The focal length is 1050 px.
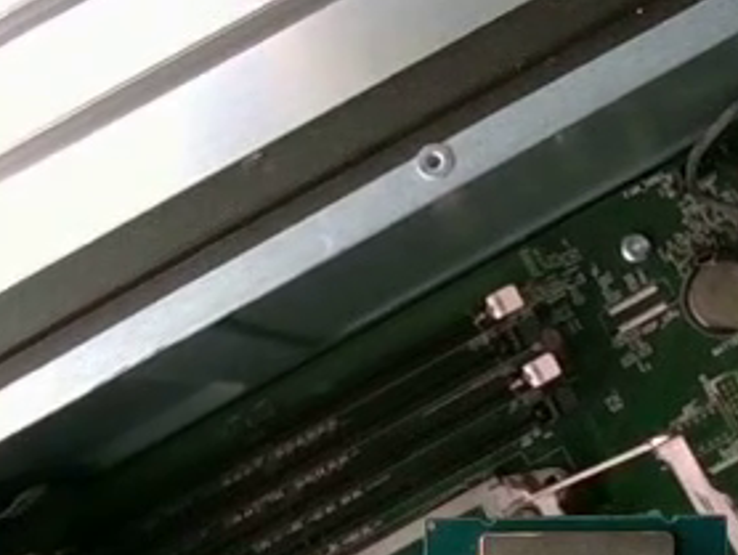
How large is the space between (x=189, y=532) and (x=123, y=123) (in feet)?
0.409

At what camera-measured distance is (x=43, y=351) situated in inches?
6.13

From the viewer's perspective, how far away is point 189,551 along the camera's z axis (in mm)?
300

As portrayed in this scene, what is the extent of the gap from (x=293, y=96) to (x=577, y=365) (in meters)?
0.118

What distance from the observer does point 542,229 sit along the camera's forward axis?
0.293 meters

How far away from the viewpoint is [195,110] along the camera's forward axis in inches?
12.98

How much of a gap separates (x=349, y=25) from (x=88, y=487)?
6.09 inches

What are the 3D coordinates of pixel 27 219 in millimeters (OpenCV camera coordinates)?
(-101, -17, 333)

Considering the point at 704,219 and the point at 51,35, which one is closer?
the point at 704,219

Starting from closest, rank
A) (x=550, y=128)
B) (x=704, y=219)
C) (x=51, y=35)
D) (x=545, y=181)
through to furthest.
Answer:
(x=550, y=128) → (x=545, y=181) → (x=704, y=219) → (x=51, y=35)

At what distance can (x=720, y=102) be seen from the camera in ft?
0.844

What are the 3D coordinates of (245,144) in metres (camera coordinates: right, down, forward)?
(-0.036, -0.040, 0.325)

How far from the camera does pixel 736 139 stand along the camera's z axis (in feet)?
0.944

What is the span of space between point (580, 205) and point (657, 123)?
50 mm

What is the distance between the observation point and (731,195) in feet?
0.939

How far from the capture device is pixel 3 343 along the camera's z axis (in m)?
0.156

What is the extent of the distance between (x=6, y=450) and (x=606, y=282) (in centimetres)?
15.8

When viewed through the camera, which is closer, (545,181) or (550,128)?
(550,128)

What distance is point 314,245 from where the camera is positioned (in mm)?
153

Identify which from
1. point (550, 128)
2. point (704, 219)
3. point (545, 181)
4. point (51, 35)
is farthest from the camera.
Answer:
point (51, 35)

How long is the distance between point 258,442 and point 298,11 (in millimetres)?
130

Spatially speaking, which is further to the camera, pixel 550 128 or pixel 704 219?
pixel 704 219

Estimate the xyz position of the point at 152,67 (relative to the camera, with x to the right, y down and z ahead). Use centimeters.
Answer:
(-6.5, -6.4, 33.4)
